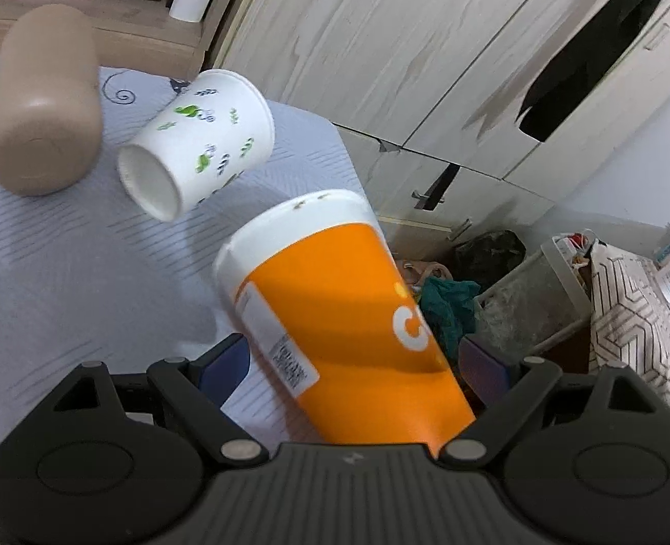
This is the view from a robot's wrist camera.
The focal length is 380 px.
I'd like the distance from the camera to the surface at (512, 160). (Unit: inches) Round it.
34 in
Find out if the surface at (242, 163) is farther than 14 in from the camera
No
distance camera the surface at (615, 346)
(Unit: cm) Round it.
42 cm
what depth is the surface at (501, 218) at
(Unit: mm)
1104 mm
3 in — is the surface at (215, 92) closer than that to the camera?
No
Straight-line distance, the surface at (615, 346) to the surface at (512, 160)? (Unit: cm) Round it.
58 cm
